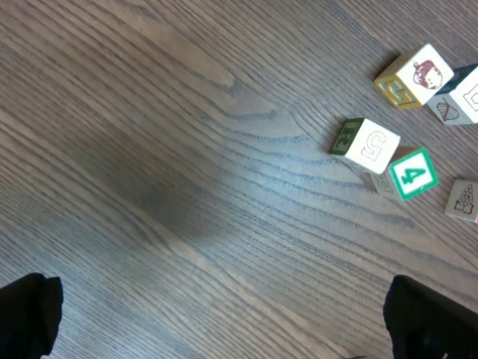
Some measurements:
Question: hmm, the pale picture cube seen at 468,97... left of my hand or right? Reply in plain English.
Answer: In the photo, the pale picture cube seen at 468,97 is found to the right of the gripper.

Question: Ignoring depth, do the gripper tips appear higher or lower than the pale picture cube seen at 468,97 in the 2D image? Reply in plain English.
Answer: The gripper tips are lower in the 2D image.

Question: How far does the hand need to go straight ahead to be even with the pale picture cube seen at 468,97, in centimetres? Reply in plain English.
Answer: Moving straight along its axis, the tool tip reaches the level of the pale picture cube seen at 468,97 after 15.7 cm.

